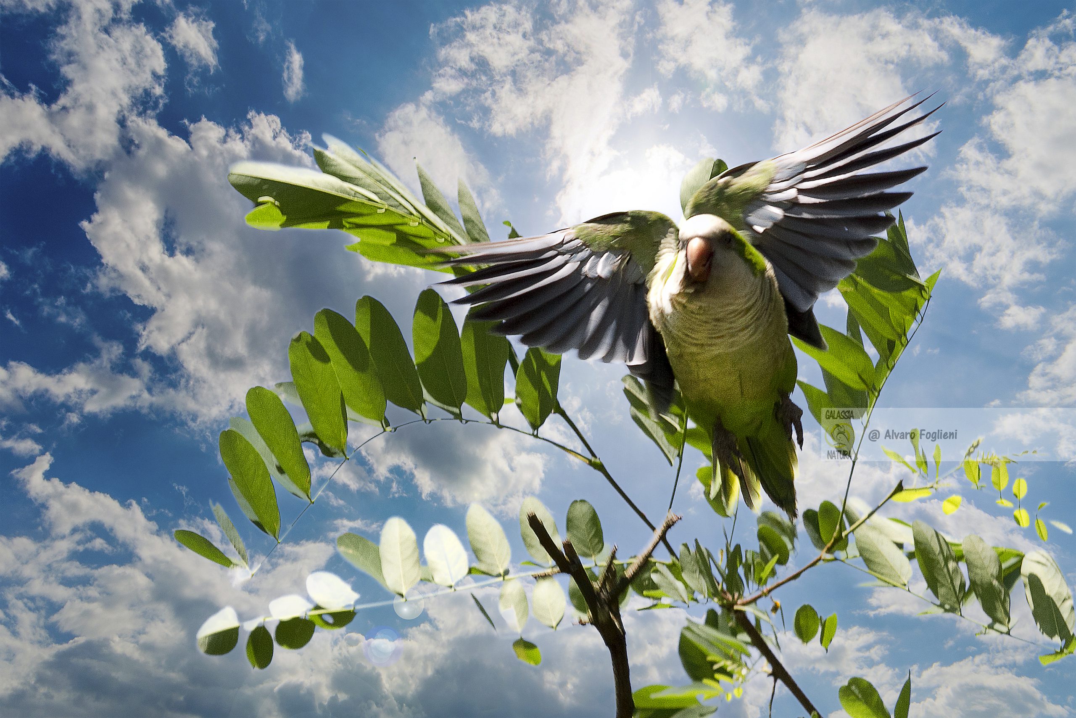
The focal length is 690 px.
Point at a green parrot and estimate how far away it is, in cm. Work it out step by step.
Position in the image: (708, 290)
Edge pixels: (502, 333), (923, 169)
Apparent size = √((923 − 502)² + (333 − 169)²) = 452 px
Real size ≈ 29.0 cm
Distance = focal length × real size ÷ apparent size = 690 × 29.0 ÷ 452 = 44.3 cm
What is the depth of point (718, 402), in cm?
44.8
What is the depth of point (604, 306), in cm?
45.6
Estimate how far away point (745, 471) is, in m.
0.481
